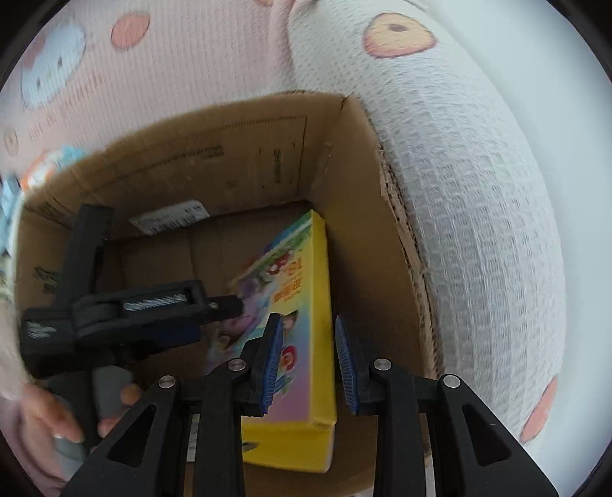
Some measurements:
Prompt: which is deeper point (396, 122) or the open cardboard box at (230, 153)
Options: the open cardboard box at (230, 153) | point (396, 122)
Response: the open cardboard box at (230, 153)

Prompt: Point (229, 216) is it farther from camera than point (410, 348)?
Options: Yes | No
Response: Yes

Prompt: Say the depth of point (415, 205).
Options: 28mm | 118mm | 58mm
Response: 118mm

